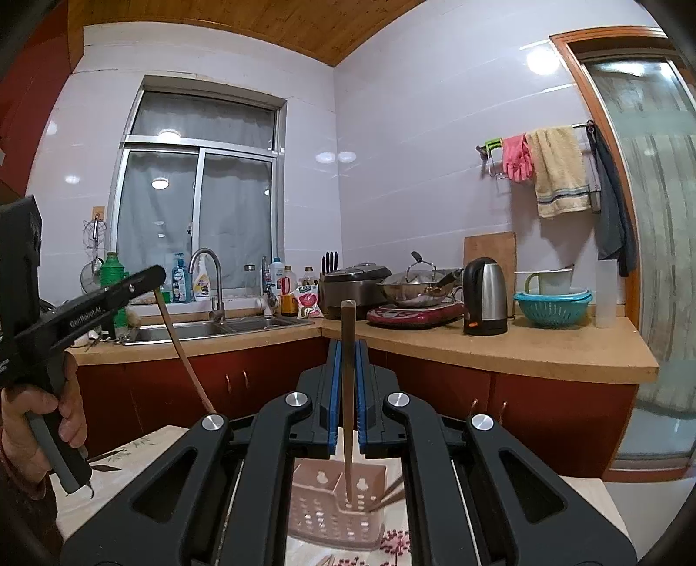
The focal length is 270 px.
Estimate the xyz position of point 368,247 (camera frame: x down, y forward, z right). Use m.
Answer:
(-0.212, 1.679, 0.124)

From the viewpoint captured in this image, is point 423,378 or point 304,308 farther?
point 304,308

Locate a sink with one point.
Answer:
(216,328)

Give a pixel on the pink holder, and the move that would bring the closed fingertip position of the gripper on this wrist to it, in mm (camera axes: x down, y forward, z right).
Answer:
(335, 509), offset (238, 106, -17)

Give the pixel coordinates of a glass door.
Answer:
(653,218)

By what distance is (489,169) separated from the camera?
1.03m

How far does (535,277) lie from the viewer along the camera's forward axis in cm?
77.0

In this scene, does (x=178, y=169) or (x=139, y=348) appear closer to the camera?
(x=139, y=348)

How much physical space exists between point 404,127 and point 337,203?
0.74 m

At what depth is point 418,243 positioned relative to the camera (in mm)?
1382

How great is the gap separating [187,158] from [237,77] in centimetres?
69.0

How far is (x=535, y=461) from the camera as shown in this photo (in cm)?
4.6

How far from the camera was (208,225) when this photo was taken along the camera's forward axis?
1.50 metres

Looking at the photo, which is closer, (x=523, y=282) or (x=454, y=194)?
(x=523, y=282)

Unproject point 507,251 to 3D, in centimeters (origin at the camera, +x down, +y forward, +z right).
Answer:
(-12.1, 96.9, 65.8)

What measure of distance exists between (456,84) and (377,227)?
0.99 metres

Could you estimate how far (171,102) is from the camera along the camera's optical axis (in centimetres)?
127.6

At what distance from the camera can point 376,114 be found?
1.55 meters

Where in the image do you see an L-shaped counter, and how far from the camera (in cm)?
(479, 344), 64.4 cm

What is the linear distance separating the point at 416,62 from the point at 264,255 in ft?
5.35

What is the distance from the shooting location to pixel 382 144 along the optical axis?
5.045ft

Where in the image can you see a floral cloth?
(131, 453)
